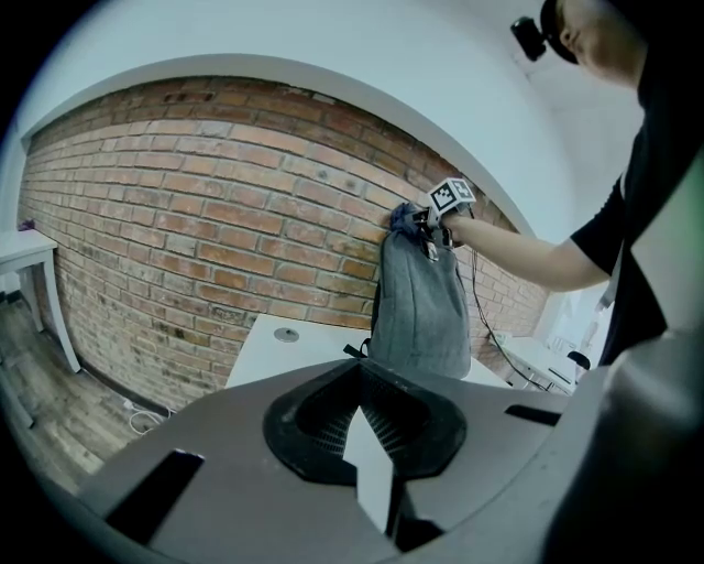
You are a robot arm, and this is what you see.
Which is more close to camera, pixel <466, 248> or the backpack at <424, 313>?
backpack at <424, 313>

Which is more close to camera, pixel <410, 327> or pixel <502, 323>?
pixel <410, 327>

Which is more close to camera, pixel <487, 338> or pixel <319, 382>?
pixel <319, 382>

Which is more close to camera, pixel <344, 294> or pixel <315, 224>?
pixel <315, 224>

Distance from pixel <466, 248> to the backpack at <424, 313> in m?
0.504

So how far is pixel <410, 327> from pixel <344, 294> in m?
0.259

